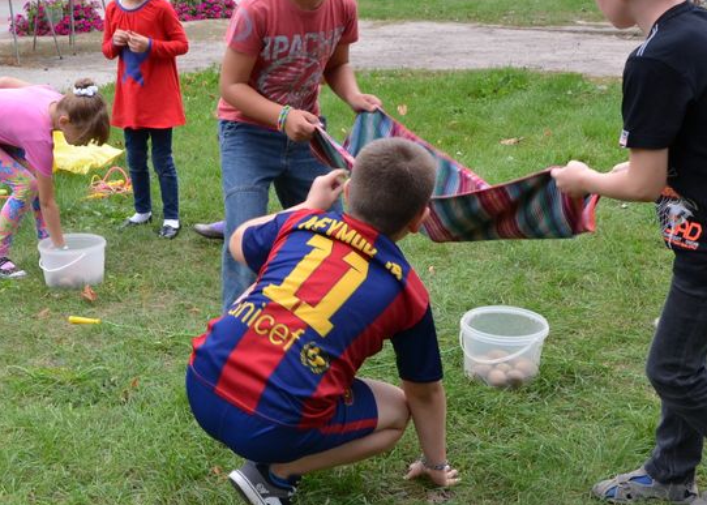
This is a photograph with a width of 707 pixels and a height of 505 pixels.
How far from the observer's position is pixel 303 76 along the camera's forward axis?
12.7ft

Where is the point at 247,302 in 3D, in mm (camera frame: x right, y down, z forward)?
(-314, 146, 2850)

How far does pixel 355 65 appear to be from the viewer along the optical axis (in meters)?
11.5

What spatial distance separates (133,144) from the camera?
20.0 ft

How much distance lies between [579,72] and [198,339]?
845 cm

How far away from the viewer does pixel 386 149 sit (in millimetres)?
2803

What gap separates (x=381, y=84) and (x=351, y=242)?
7451mm

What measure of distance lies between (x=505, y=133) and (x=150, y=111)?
3292 millimetres

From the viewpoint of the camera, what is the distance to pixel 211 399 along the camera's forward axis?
2.87m

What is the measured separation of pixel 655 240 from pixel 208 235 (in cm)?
272

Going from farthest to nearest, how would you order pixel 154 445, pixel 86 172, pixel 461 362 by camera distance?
pixel 86 172 > pixel 461 362 > pixel 154 445

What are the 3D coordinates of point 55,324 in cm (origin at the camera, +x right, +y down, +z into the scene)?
(-145, 35, 472)

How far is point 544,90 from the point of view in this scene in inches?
372

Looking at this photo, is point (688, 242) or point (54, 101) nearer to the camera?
point (688, 242)

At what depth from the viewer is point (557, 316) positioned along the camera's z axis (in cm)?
471

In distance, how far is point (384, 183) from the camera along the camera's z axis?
278cm

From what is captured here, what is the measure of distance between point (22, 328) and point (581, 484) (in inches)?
109

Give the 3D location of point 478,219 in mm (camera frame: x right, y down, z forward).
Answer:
(427, -112, 3278)

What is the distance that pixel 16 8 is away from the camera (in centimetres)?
1741

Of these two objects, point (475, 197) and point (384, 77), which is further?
point (384, 77)

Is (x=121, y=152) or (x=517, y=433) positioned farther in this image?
(x=121, y=152)

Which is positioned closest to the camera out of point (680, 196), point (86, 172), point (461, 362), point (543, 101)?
point (680, 196)

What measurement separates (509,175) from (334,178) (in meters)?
3.90
